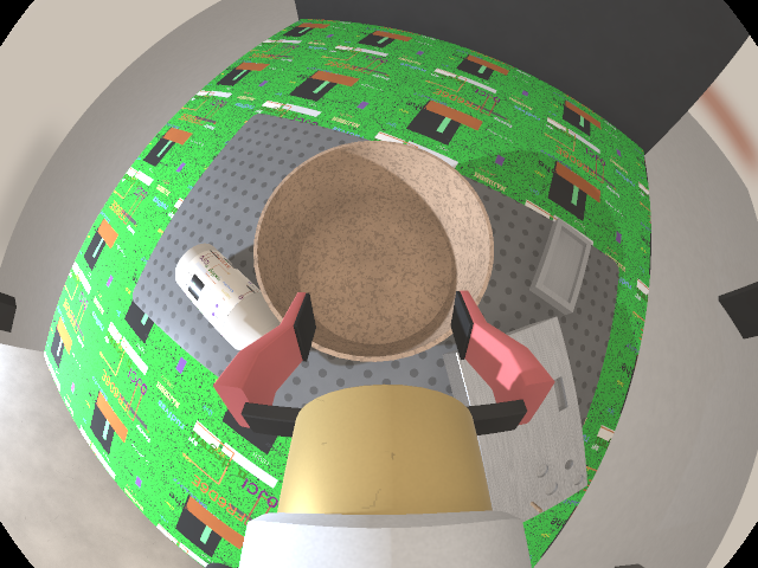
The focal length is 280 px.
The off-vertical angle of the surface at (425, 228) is 90 deg.
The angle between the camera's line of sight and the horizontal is 75 deg.
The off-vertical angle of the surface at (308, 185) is 8 deg.
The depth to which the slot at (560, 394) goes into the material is 11 mm.
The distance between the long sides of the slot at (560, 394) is 12 mm.
